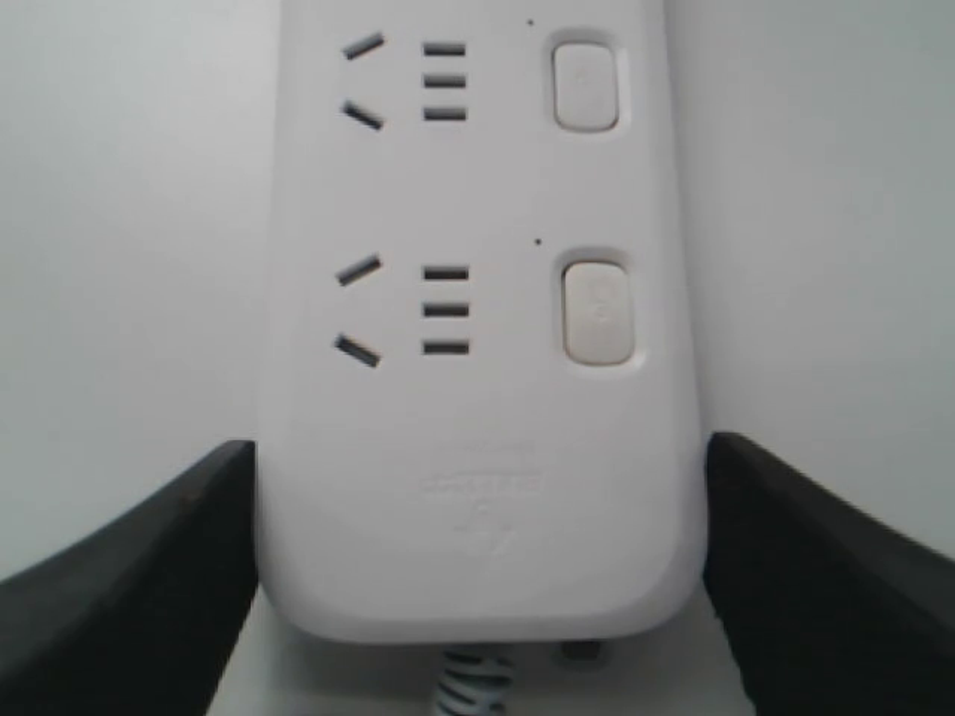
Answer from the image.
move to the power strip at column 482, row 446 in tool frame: left: 0.1 centimetres / up: 1.7 centimetres / back: 0.7 centimetres
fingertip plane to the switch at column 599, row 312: 0.6 centimetres
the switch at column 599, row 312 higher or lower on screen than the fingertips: higher
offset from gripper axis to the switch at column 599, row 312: right: 1.8 centimetres / up: 3.4 centimetres
